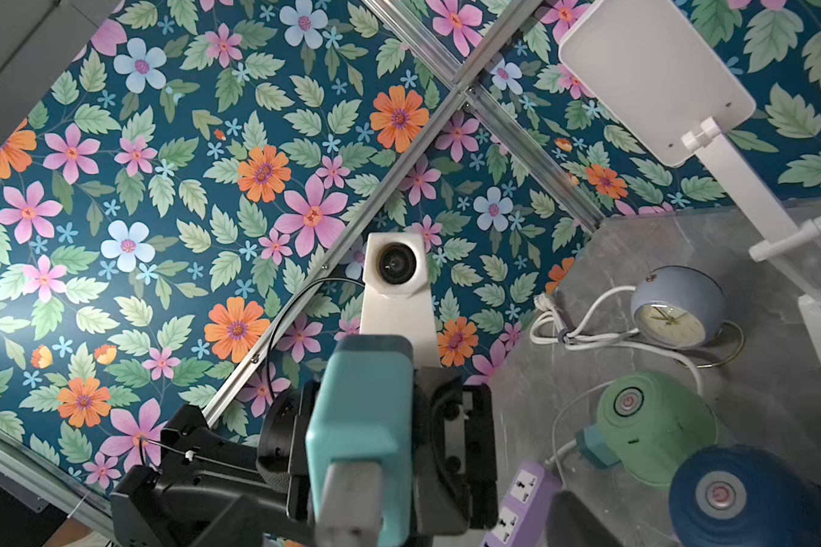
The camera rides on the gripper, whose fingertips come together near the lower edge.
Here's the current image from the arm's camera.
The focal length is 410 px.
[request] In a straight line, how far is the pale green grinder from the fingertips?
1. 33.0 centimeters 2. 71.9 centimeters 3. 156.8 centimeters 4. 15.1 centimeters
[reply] 1. 33.0 centimeters
